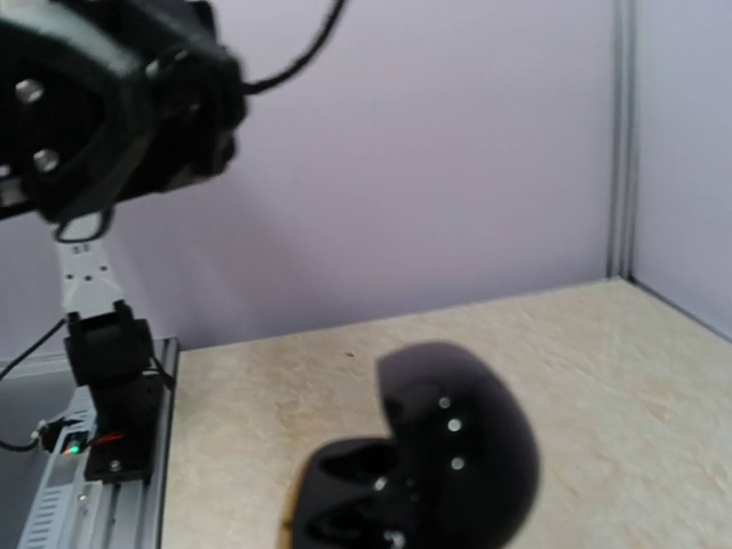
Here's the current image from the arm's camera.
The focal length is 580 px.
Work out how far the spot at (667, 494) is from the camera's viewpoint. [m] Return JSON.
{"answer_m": 0.463}

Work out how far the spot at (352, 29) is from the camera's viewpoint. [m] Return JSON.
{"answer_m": 0.746}

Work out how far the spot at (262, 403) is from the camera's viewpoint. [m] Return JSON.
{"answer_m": 0.660}

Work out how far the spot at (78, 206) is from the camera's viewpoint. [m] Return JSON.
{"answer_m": 0.156}

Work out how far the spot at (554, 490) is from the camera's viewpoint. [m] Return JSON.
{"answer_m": 0.488}

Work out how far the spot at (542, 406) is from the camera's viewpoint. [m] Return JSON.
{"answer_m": 0.611}

